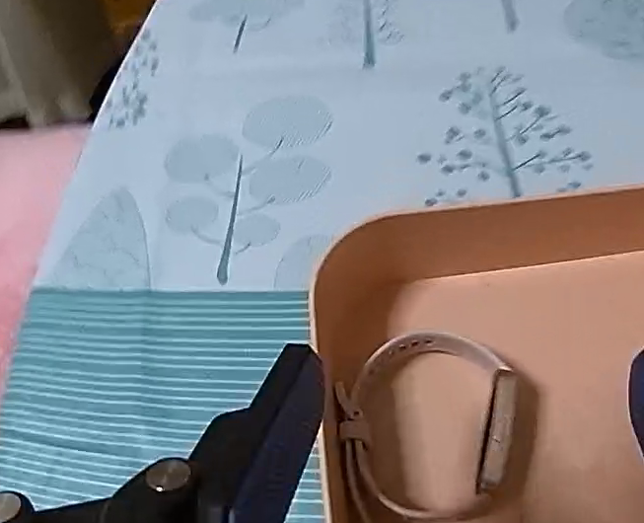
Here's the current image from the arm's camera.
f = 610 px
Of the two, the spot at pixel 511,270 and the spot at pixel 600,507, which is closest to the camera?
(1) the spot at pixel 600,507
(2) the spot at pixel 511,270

1

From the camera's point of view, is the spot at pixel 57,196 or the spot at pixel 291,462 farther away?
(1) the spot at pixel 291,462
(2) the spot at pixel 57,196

2

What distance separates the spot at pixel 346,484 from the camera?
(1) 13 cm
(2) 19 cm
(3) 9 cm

2

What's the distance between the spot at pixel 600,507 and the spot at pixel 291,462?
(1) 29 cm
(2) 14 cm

2

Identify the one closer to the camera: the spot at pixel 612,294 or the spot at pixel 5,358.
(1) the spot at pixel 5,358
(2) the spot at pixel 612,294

2

